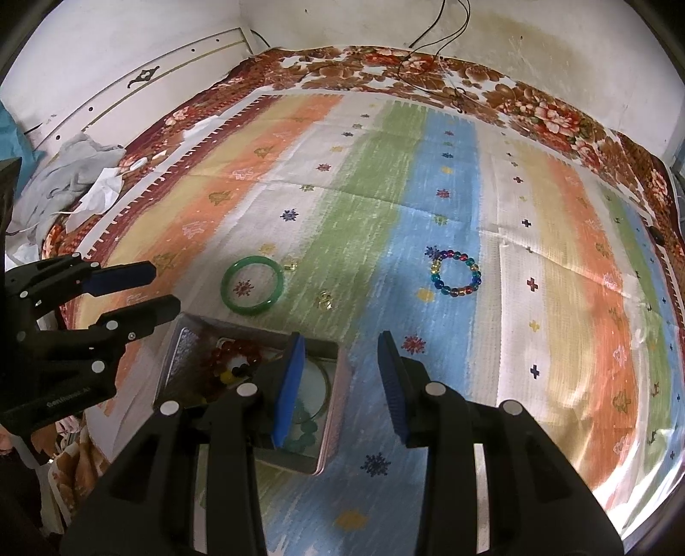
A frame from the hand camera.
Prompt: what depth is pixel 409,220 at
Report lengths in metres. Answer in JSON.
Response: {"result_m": 0.329}

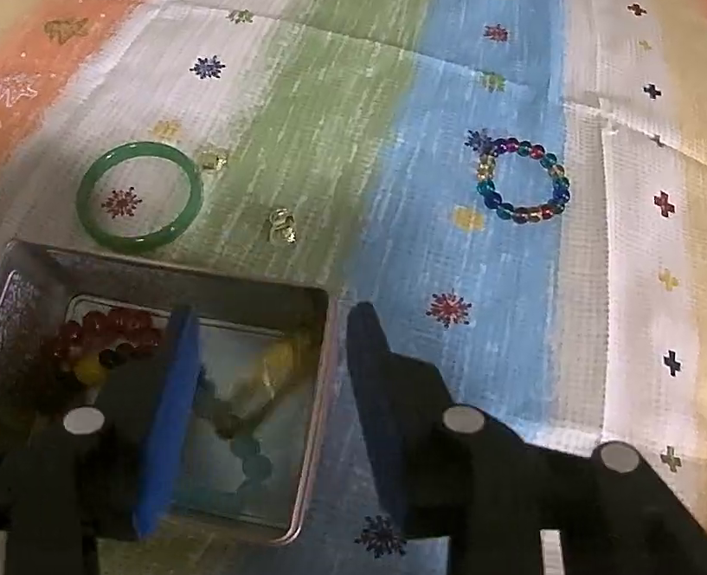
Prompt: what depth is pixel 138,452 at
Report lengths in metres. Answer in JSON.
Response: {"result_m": 0.076}

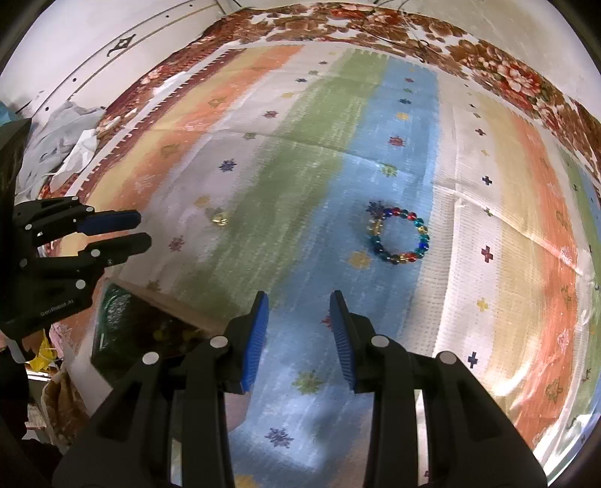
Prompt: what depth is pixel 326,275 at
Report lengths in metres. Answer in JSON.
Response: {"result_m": 0.207}

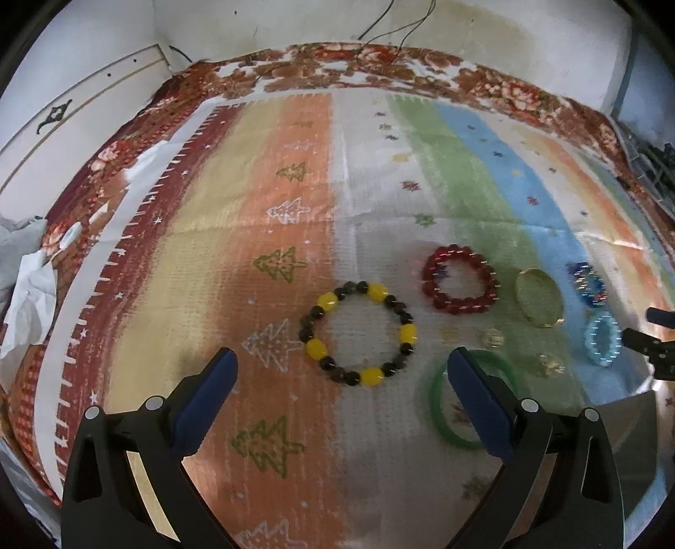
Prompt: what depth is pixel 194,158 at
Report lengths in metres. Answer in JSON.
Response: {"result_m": 0.320}

